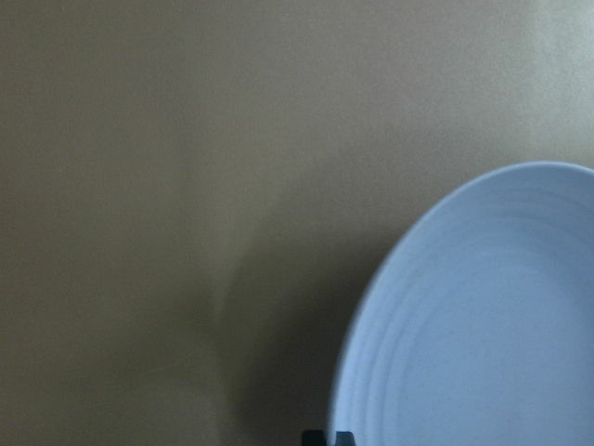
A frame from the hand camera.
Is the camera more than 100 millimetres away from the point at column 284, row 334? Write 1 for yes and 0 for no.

1

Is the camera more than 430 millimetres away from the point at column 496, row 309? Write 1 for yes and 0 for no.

0

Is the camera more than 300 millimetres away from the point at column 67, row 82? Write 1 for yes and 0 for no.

0

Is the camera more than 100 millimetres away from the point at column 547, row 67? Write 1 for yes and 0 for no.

1

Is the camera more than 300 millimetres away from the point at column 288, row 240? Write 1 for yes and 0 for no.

0

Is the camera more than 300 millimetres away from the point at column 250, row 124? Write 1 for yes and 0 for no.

0

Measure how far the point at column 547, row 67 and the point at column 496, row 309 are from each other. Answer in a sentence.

In the real scene, the point at column 547, row 67 and the point at column 496, row 309 are separated by 155 millimetres, point to point.

